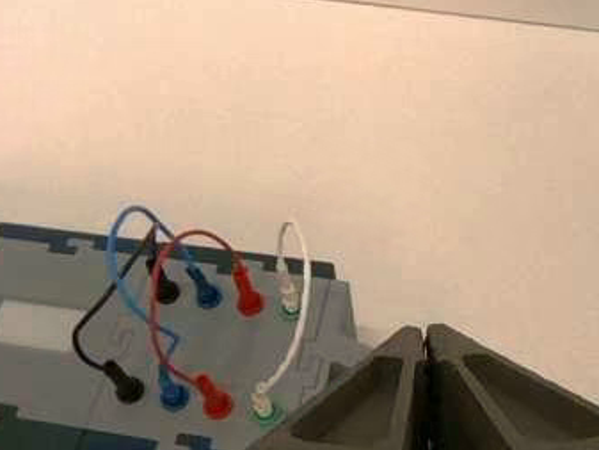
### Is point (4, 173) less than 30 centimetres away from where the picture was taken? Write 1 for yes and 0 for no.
0

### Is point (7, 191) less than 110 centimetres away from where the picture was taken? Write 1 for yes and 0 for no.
1

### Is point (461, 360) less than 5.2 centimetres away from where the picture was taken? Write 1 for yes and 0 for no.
0

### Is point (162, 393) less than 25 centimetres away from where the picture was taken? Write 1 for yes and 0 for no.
0

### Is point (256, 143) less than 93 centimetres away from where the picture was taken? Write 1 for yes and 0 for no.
1

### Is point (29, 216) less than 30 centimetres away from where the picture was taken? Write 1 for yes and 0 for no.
0

